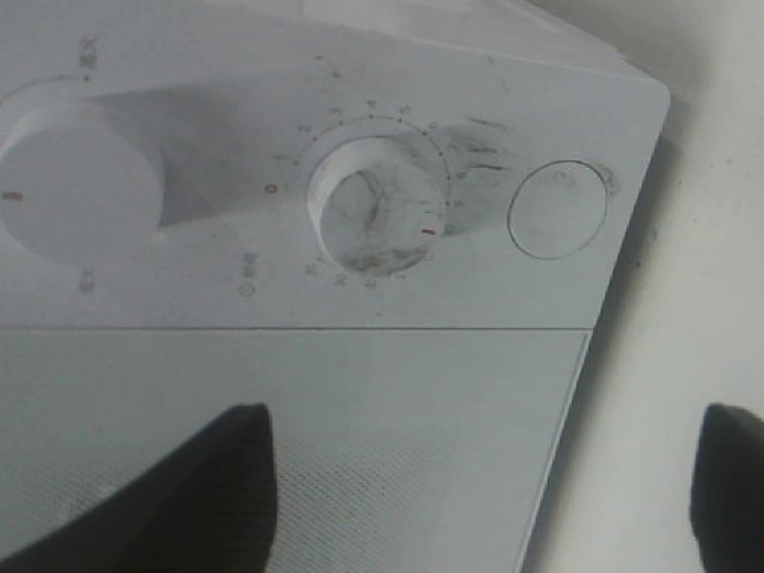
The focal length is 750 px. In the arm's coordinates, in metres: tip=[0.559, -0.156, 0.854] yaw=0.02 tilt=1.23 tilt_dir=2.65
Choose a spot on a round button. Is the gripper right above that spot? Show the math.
Round button: pixel (559, 209)
Where the gripper would land: right of the picture
Error right in the picture ≈ -0.100 m
Error up in the picture ≈ 0.064 m
Picture right, in the arm's axes = (cos(yaw), sin(yaw)) = (cos(0.02), sin(0.02)) = (1.000, 0.020)
Picture up, in the arm's axes = (-sin(yaw), cos(yaw)) = (-0.020, 1.000)
Move = error right × picture right + error up × picture up = -0.100 × (1.000, 0.020) + 0.064 × (-0.020, 1.000) = (-0.101, 0.062) m
Goal = tip + move = (0.559, -0.156) + (-0.101, 0.062) = (0.458, -0.094) m
Distance to move = √((-0.101)² + 0.062²) = 0.119 m
Lined up (within 0.02 m)? 0.119 ≥ 0.02, so no
